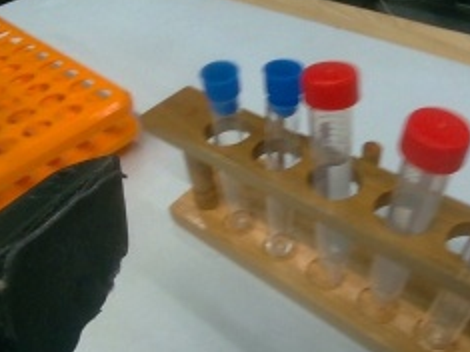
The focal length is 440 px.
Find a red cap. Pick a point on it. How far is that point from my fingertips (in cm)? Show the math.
Where the fingertips would meet: pixel (325, 172), depth ≈ 11.2 cm
Red cap: pixel (437, 131), depth ≈ 13.0 cm
Forward = object depth - fingertip depth = 13.0 - 11.2 = 1.8 cm
Right of the fingertips ≈ 3.5 cm
Down from the fingertips ≈ -1.1 cm
Straight-line distance = √(forward² + right² + down²) = √(1.8² + 3.5² + (-1.1)²) = 4.1 cm
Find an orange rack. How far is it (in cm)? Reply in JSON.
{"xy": [43, 117], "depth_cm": 28.5}
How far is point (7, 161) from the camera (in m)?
0.25
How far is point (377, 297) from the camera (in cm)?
20.4
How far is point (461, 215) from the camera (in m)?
0.16
